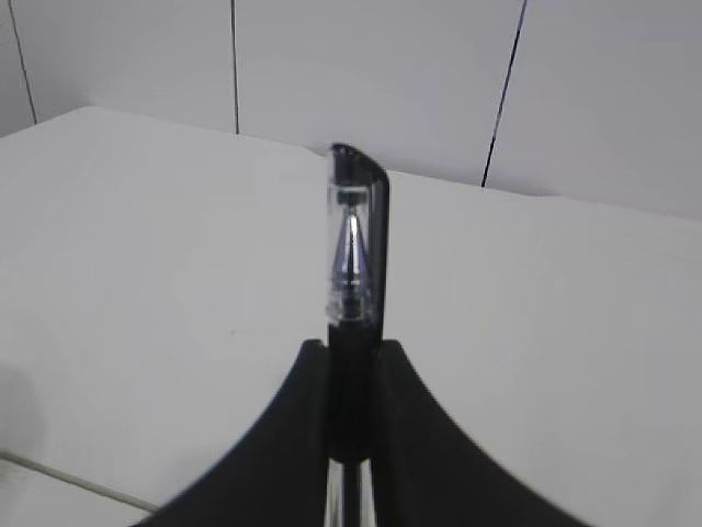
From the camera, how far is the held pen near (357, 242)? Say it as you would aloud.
Eleven centimetres
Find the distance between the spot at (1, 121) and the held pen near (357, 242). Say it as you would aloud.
One hundred twenty-four centimetres
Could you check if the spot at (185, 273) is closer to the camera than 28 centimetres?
No
